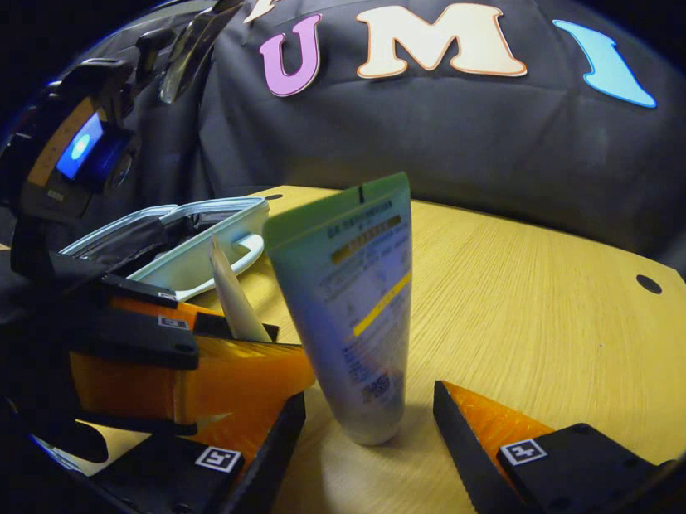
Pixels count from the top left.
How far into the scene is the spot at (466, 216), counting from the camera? About 49.3 cm.
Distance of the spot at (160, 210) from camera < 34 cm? No.
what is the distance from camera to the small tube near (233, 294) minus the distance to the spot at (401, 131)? About -40.4 cm.
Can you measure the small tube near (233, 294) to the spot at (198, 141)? About 118.0 cm.
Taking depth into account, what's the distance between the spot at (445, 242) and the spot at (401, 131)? About 34.1 cm.
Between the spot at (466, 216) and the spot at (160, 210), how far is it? About 65.8 cm.
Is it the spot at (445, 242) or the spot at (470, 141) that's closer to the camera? The spot at (445, 242).
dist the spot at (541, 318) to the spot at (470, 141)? About 43.3 cm.
